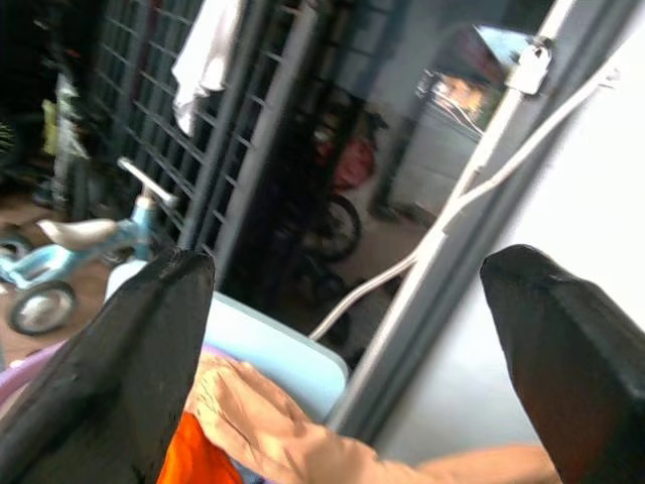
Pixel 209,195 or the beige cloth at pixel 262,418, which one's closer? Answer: the beige cloth at pixel 262,418
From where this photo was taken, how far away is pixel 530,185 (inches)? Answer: 29.5 inches
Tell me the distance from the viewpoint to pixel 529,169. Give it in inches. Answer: 29.1 inches
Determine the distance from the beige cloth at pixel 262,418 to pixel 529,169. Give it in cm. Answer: 61.8 centimeters
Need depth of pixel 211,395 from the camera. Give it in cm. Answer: 48.6 centimeters
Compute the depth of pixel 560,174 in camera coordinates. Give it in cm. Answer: 74.3 centimeters
